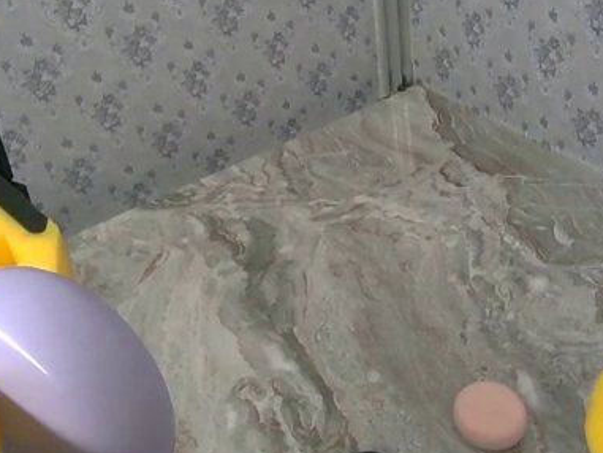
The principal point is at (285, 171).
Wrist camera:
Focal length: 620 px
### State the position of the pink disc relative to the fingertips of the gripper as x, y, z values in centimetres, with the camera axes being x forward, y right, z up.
(33.2, 14.2, -13.1)

